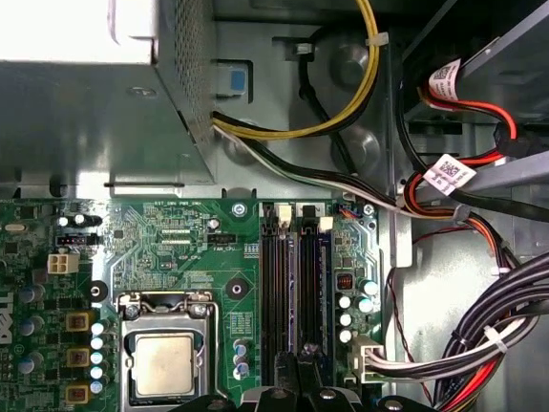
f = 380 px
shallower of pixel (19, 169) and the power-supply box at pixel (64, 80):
the power-supply box at pixel (64, 80)
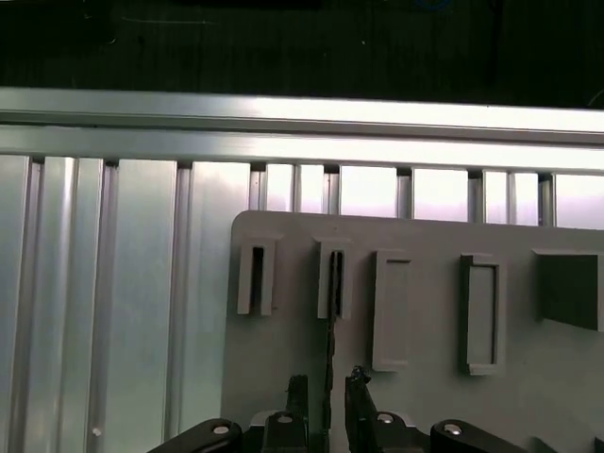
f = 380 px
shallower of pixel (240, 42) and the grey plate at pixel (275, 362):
the grey plate at pixel (275, 362)
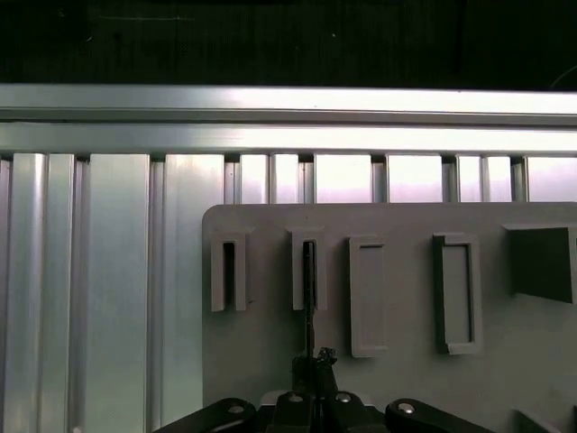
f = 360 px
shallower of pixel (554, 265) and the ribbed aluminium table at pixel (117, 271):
pixel (554, 265)
